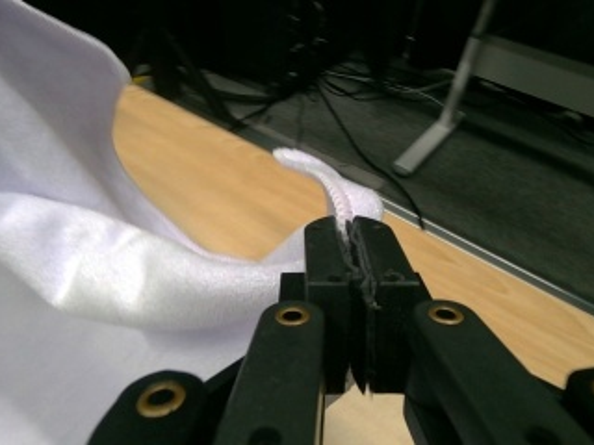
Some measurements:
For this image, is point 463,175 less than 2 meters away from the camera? yes
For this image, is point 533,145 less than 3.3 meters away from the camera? yes
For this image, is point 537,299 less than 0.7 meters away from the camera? yes
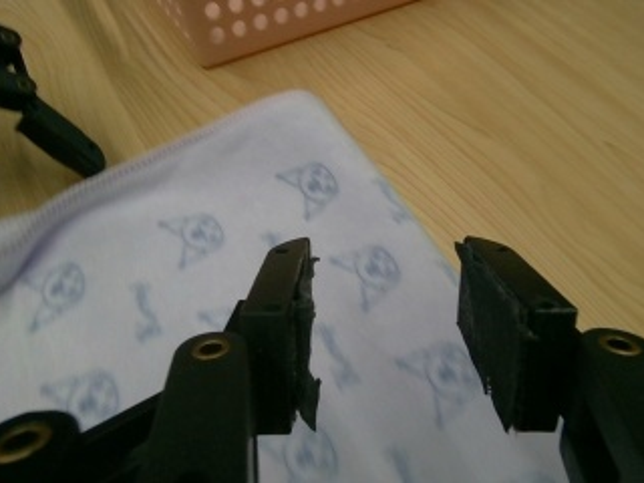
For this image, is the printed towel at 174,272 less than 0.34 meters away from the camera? yes
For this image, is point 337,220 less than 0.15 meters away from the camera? no
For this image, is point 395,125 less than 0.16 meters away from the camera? no
